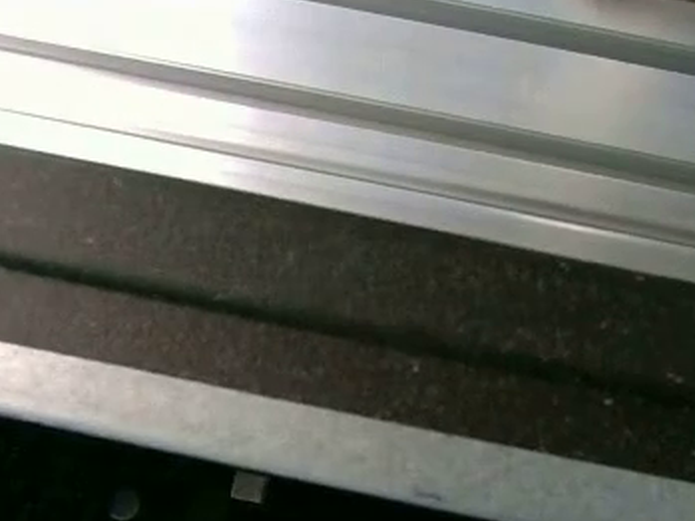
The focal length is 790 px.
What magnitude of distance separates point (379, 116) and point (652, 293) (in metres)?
0.208

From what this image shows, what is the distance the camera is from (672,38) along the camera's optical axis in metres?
0.249

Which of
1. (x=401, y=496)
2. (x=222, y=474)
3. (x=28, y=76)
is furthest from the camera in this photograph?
(x=28, y=76)

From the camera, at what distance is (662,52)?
249 mm

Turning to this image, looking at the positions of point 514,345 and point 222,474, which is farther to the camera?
point 222,474

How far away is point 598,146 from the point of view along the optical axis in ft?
0.797

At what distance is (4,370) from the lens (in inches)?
2.21

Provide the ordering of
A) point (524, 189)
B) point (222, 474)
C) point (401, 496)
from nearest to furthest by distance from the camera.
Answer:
point (401, 496)
point (222, 474)
point (524, 189)

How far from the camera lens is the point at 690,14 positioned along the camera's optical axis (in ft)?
0.823

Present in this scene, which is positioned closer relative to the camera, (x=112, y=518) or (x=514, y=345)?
(x=514, y=345)

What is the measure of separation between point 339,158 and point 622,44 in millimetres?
98

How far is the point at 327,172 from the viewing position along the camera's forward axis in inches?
9.86

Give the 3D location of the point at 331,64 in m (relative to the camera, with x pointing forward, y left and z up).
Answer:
(0.260, 0.004, 0.062)

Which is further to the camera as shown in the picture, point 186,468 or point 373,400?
point 186,468

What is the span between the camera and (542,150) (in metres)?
0.245

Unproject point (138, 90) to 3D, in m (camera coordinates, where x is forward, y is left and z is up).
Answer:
(0.265, 0.065, 0.053)

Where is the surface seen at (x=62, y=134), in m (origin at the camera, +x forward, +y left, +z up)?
(0.263, 0.088, 0.039)

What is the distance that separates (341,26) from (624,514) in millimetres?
234

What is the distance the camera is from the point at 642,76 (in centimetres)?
24.8

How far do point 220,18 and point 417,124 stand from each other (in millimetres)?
74

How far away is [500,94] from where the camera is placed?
25.1cm

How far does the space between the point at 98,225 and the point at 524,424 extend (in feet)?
0.106

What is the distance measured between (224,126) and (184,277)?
20.9 centimetres
